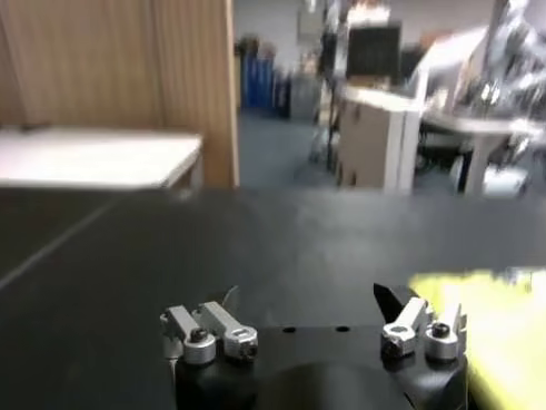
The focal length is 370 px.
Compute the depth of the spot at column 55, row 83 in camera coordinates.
approx. 142.1 centimeters
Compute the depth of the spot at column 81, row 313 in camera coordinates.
approx. 33.9 centimeters
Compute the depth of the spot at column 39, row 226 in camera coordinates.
approx. 47.4 centimeters
